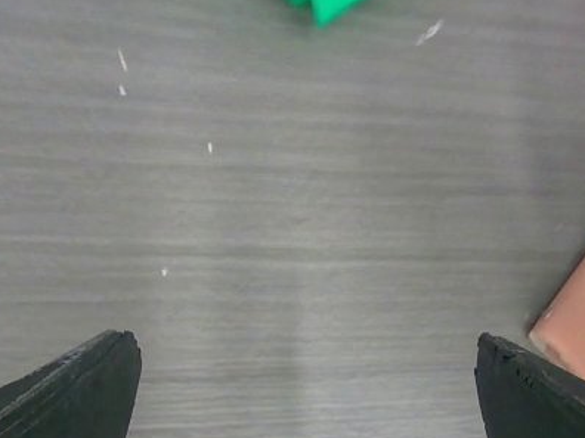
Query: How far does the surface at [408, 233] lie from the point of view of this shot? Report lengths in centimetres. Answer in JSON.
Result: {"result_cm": 33.4}
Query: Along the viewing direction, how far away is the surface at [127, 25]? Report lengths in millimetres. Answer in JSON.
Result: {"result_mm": 332}
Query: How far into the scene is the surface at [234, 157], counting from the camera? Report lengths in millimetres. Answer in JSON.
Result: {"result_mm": 325}
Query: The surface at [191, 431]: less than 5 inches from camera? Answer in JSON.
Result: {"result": false}
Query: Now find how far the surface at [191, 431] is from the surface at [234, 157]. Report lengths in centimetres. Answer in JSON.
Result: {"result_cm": 14.7}
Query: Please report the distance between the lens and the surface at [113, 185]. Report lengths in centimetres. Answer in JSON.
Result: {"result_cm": 30.9}
